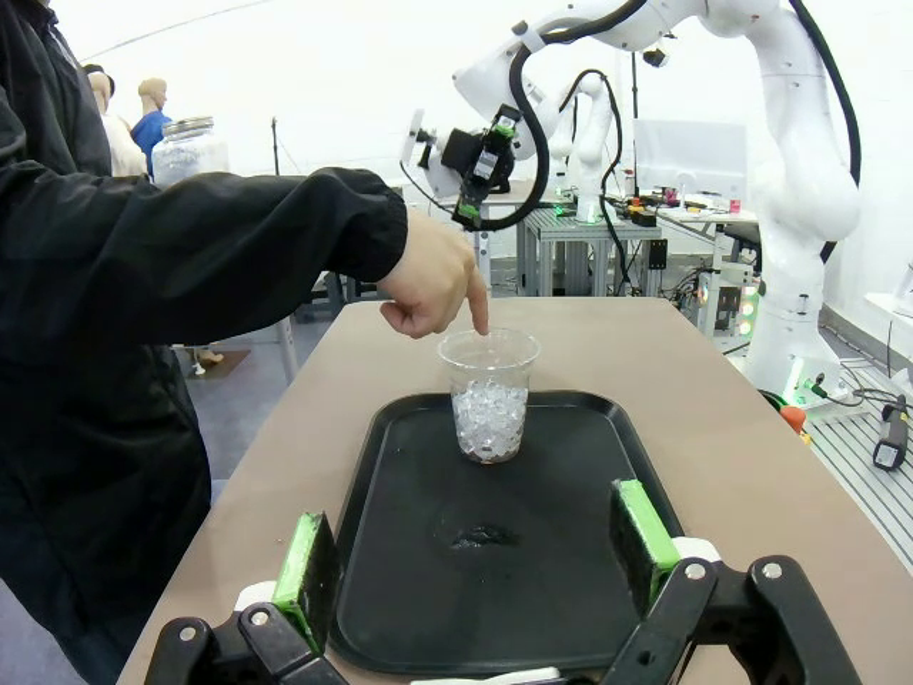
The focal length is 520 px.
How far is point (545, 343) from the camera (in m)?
0.730
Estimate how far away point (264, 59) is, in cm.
353.1
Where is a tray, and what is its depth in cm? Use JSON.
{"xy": [557, 500], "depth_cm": 42.2}
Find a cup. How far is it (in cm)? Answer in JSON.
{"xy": [490, 396], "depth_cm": 43.1}
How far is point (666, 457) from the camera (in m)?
0.470
